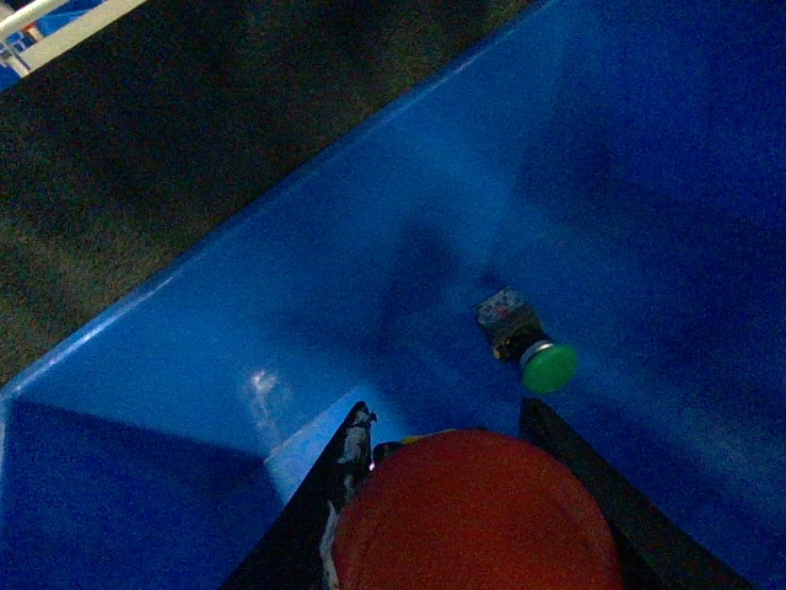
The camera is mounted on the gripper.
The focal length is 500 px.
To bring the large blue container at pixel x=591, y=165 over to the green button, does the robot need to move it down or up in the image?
Down
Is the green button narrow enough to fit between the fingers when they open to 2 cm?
No
